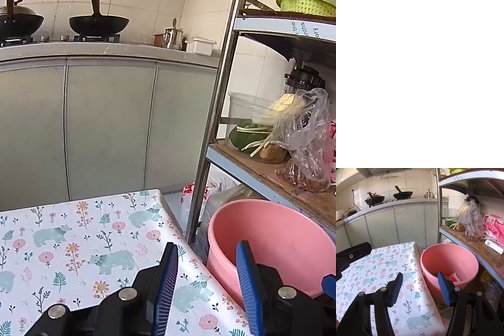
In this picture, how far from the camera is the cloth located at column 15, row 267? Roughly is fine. 27cm
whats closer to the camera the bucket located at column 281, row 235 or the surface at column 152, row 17 the bucket located at column 281, row 235
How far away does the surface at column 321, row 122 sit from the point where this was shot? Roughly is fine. 47cm
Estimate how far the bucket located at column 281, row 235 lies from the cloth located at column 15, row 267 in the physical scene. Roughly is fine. 48cm
